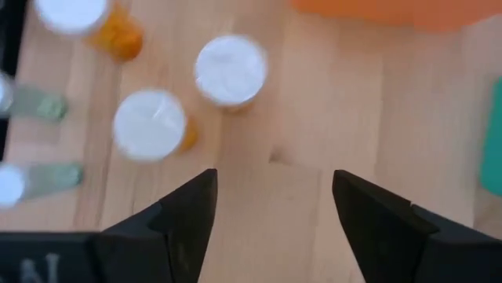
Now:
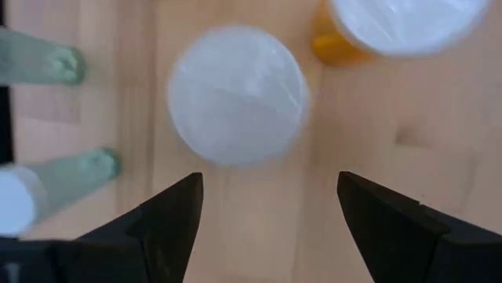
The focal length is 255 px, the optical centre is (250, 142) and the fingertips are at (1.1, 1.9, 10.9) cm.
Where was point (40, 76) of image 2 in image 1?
[35, 113]
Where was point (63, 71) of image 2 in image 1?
[51, 110]
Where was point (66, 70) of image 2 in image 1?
[53, 110]
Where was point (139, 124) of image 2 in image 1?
[100, 146]
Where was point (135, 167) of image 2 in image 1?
[94, 176]
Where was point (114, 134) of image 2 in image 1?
[81, 153]
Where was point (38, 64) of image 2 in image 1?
[34, 106]
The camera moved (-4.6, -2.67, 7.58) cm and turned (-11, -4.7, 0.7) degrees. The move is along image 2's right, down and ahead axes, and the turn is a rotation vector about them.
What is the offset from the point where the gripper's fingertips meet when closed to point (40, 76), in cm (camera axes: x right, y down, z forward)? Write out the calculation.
Same point in image 1: (35, 113)
Lens distortion: small
Corrected for the turn = (35, 113) rotated by (11, 4.7, -0.7) degrees = (61, 68)
Shift in x = 61 − 40 = 21 px
Pixels from centre = 61 − 250 = -189 px
Depth = (focal length × move right − pixels from centre × move ahead) / shift = (255 × (-4.6) − (-189) × 7.58) / 21 = (-1173 − (-1432.62)) / 21 = 259.62 / 21 = 12.4 cm
Right of the camera = (x − centre x) × depth / focal length = (40 − 250) × 12.4 / 255 = -10.2 cm
Down from the camera = (y − centre y) × depth / focal length = (76 − 142) × 12.4 / 255 = -3.2 cm
From the fingertips = (right, down, depth) − fingertips = (-10.2, -3.2, 12.4) − (1.1, 1.9, 10.9) = (-11.3, -5.1, 1.5) cm
Would the fingertips close on that exact spot? no
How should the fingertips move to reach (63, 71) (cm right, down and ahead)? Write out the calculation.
Same point in image 1: (51, 110)
Lens distortion: small
Corrected for the turn = (51, 110) rotated by (11, 4.7, -0.7) degrees = (75, 64)
Shift in x = 75 − 63 = 12 px
Pixels from centre = 75 − 250 = -175 px
Depth = (focal length × move right − pixels from centre × move ahead) / shift = (255 × (-4.6) − (-175) × 7.58) / 12 = (-1173 − (-1326.5)) / 12 = 153.5 / 12 = 12.8 cm
Right of the camera ≈ -9.5 cm
Down from the camera ≈ -3.7 cm
From the fingertips = (right, down, depth) − fingertips = (-9.5, -3.7, 12.8) − (1.1, 1.9, 10.9) = (-10.6, -5.6, 1.9) cm
Would the fingertips close on that exact spot? no
